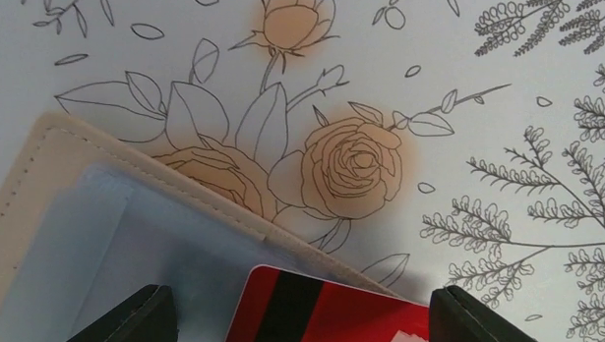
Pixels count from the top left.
- the surface at <519, 38> z distance from camera: 11 centimetres
- depth reading for the surface at <409, 229>: 11 centimetres
- viewer distance to the surface at <101, 176>: 10 centimetres
- lens-to-surface at <539, 223> distance: 12 centimetres
- Euclidean distance the surface at <519, 38> to the surface at <387, 102>: 4 centimetres
- viewer distance to the surface at <150, 133>: 10 centimetres
- the surface at <38, 308> depth estimate: 11 centimetres
- the surface at <38, 308> distance from the surface at <539, 223>: 13 centimetres
